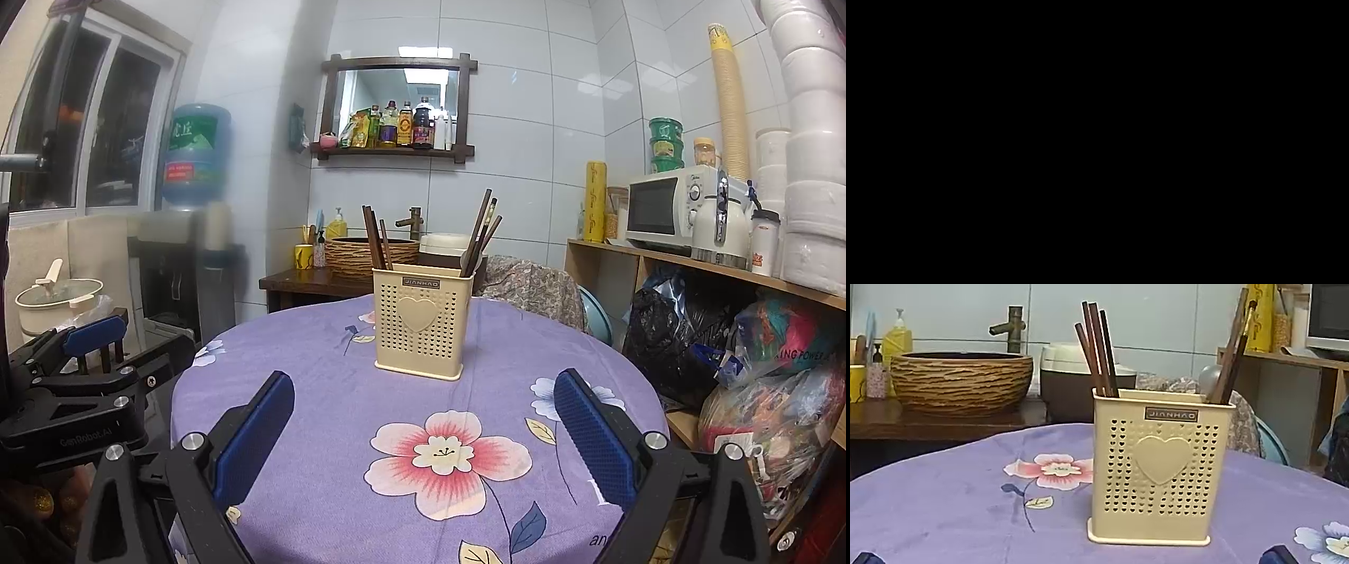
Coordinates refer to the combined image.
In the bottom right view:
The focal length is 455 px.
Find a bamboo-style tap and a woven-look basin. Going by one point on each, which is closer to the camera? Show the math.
Bamboo-style tap: at (1010, 322), depth ≈ 134.4 cm
Woven-look basin: at (962, 379), depth ≈ 102.1 cm
Depths: 102.1 < 134.4
Answer: woven-look basin
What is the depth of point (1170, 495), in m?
0.453
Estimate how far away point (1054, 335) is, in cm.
147.4
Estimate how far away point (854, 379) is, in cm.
119.6
